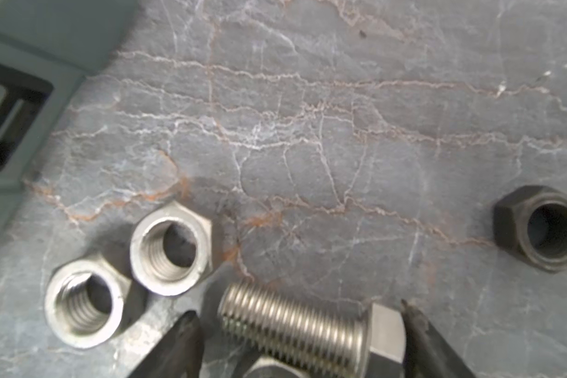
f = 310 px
**Question:** Would a hand coming straight in from the left edge of the frame pass the silver screw at (347,349)'s horizontal position before reaching the black nut at (541,226)'s?
**Answer:** Yes

**Question:** From the camera's view, to sweep the black nut at (541,226) away from the gripper, do you sweep to the left?
**Answer:** No

**Question:** Scanning this photo from bottom to top, which of the silver screw at (347,349) or the black nut at (541,226) do you reach last?
**Answer:** The black nut

